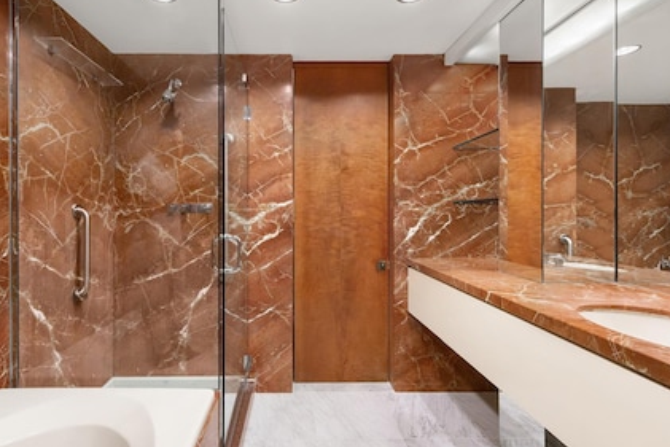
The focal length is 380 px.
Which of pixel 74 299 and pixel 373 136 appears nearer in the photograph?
pixel 74 299

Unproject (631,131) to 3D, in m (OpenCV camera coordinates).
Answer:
(1.10, -0.36, 1.62)

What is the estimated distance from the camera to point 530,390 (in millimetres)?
1426

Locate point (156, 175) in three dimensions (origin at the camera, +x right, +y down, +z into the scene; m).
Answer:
(-0.83, -0.22, 1.63)

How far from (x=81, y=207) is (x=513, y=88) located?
217 centimetres

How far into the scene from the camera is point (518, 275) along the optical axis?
2.00 meters

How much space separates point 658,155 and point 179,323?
204cm

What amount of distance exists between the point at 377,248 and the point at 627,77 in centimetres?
150

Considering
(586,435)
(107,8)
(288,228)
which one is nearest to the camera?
(586,435)

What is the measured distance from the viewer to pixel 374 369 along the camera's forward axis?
2634mm

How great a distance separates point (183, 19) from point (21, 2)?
658 mm

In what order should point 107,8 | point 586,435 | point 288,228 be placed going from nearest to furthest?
point 586,435 → point 107,8 → point 288,228

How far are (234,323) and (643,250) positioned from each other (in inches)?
71.4

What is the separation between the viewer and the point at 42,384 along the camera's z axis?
143 cm

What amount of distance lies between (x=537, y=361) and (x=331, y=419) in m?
1.25

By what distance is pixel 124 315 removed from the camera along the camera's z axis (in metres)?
1.69

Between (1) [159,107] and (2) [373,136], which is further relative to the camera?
(2) [373,136]

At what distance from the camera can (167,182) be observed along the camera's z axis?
1638 mm

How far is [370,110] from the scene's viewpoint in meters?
2.61

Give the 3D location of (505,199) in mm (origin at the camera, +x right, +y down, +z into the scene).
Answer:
(870, -130, 2158)

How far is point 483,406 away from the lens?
2.49 meters

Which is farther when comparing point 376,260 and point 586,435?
point 376,260

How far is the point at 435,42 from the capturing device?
94.4 inches
